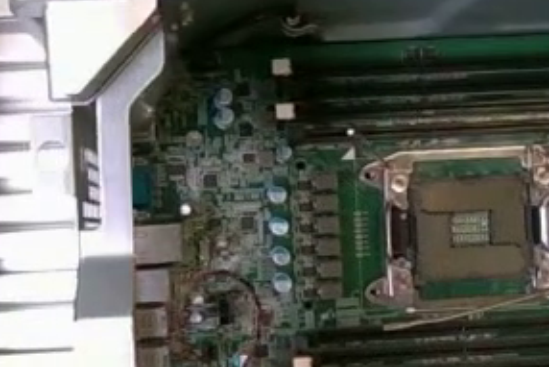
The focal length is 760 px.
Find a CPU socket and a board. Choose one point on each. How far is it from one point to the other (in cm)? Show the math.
CPU socket: pixel (475, 218), depth: about 35.9 cm
Board: pixel (219, 166), depth: about 35.9 cm
Offset across the image: about 12.4 cm
Depth offset = 35.9 - 35.9 = 0.0 cm
Straight-line distance = sqrt(offset across the image^2 + depth offset^2) = sqrt(12.4^2 + 0.0^2) = 12.4 cm
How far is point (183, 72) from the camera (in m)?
0.358
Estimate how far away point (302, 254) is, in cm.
35.9
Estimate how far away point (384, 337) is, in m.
0.358
